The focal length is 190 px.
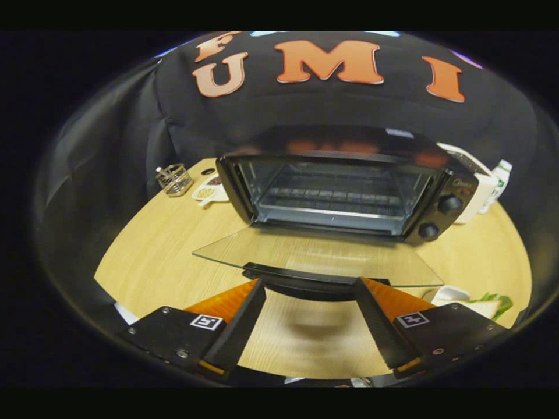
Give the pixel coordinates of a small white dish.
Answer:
[211,190]

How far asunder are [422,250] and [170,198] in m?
0.73

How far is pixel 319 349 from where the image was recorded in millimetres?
194

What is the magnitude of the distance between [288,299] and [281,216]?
0.582ft

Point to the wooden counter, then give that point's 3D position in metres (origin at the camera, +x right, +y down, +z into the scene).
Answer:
(165, 244), at (-0.294, 0.096, 0.416)

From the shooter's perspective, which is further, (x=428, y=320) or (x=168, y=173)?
(x=168, y=173)

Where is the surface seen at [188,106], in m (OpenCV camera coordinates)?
(-0.416, -0.510, 0.643)

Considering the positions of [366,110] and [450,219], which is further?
[366,110]

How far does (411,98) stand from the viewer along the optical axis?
1.232ft

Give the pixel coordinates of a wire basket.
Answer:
[174,179]

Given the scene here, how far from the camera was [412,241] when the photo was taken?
0.855 feet

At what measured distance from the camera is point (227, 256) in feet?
1.17

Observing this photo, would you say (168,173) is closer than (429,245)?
No

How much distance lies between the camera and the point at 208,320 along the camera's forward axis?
0.07 meters

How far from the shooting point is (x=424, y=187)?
0.637 feet

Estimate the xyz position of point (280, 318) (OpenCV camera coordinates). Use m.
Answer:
(-0.005, 0.188, 0.246)

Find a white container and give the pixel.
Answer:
(476, 201)

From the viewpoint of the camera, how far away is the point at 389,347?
0.181ft

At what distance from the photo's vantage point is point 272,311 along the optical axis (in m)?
0.26

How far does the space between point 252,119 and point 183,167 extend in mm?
321

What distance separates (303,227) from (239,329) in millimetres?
275

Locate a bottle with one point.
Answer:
(500, 177)
